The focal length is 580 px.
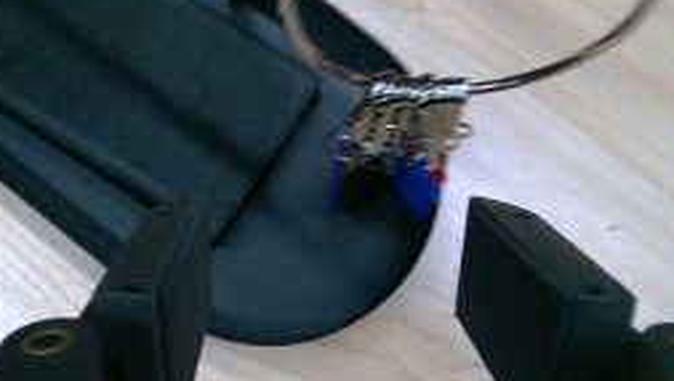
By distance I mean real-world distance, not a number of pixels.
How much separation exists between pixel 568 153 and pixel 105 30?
0.233 meters

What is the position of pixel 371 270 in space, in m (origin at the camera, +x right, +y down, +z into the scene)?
(0.016, 0.038, 0.273)

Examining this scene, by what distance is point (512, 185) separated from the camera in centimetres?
29.2

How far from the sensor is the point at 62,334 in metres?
0.069

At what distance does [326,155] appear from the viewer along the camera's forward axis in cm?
28.4

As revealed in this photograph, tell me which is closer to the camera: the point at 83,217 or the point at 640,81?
the point at 83,217

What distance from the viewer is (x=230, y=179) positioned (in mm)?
259

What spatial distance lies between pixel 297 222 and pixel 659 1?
0.221 metres

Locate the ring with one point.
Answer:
(510,83)

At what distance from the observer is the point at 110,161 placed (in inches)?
10.10

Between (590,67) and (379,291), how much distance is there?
15.8cm

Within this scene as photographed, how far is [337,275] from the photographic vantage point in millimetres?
271

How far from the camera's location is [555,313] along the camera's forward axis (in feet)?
0.256

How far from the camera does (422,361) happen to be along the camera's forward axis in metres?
0.270

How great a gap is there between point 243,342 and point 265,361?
0.015 meters

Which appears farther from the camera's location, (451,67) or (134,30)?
(451,67)

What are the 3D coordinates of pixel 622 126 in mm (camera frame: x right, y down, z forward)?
(141, -31, 303)

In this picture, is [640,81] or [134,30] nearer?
[134,30]
